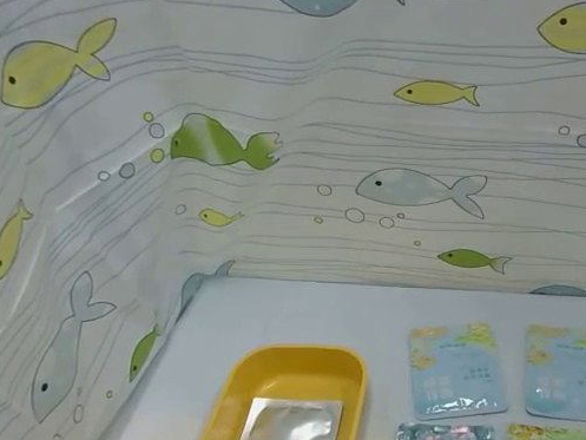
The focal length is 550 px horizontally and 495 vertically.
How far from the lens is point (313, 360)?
659mm

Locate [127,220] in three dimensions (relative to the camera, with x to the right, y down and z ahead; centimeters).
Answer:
(-17.5, 0.3, 67.7)

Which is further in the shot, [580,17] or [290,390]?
[290,390]

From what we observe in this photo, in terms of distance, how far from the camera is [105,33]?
613mm

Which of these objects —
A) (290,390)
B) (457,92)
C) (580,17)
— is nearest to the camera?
(580,17)

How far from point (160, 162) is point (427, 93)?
1.042 feet

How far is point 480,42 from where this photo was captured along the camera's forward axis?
54.8 cm

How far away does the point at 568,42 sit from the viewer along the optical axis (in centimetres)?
51.5

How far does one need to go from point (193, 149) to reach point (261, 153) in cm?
9.1

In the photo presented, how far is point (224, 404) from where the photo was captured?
649mm

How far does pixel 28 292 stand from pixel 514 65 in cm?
50.3

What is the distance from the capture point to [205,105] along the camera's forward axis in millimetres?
697

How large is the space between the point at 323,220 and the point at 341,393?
0.259 metres

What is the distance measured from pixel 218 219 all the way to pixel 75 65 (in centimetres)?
27.1

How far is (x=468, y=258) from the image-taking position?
75.1 centimetres

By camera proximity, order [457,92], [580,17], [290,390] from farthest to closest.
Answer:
[290,390]
[457,92]
[580,17]

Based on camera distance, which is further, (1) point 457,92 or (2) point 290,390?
(2) point 290,390

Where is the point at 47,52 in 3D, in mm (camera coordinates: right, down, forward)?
(-208, -162, 575)

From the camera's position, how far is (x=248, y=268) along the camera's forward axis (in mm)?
895

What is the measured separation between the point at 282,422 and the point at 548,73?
0.530 m

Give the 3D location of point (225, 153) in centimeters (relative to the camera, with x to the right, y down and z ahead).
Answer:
(-7.5, -8.6, 70.1)

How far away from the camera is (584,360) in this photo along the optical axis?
63.8 cm
